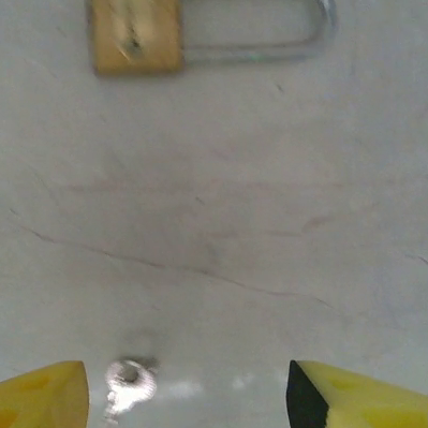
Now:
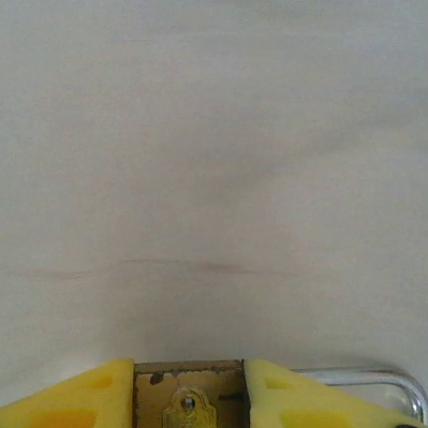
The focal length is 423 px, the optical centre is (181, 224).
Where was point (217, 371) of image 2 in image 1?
moved
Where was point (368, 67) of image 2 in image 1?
out of view
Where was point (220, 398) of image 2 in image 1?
moved
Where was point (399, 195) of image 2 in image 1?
out of view
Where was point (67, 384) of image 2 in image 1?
on the gripper
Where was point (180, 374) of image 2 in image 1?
moved
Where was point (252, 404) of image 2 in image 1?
on the gripper
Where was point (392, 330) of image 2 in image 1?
out of view
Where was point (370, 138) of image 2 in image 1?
out of view
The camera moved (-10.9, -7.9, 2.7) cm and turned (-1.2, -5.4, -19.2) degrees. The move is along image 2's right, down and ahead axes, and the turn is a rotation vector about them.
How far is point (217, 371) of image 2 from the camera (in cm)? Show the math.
Match in image 1: it moved, so can't triangulate
Depth by eye ≈ 8.2 cm
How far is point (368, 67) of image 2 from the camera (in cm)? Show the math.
Match in image 1: out of view, so can't triangulate
Depth by eye ≈ 9.7 cm
